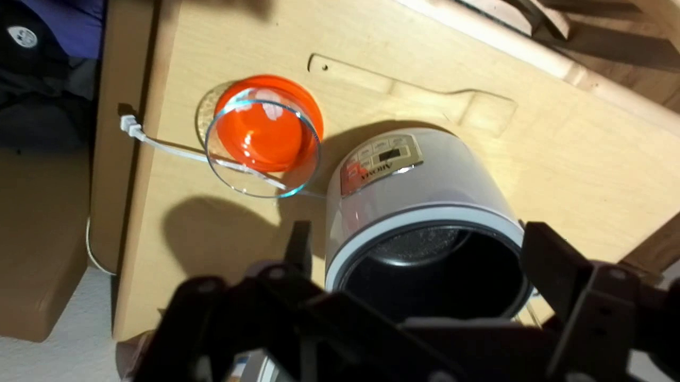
Tell me the distance from the viewpoint to the inner pot seen at (441, 275). Answer in cm. Just the number. -> 61.5
the camera and point (76, 195) more than 100 centimeters apart? -> No
What's the distance from my viewpoint to point (261, 346), in cm? Just the number. -> 11.6
Range to point (557, 89), in cm? Just the number. -> 55.2
